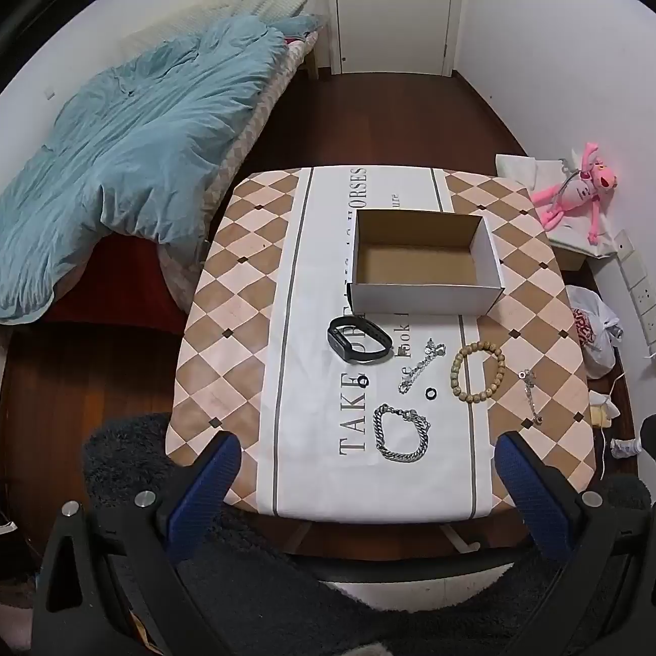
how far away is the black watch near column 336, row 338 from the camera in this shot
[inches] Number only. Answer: 13.9
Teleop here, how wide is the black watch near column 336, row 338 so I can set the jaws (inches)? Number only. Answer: 2.9
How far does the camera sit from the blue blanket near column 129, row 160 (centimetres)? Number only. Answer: 34.9
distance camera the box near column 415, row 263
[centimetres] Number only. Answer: 42.9
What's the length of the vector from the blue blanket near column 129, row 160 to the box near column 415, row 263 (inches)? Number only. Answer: 20.8
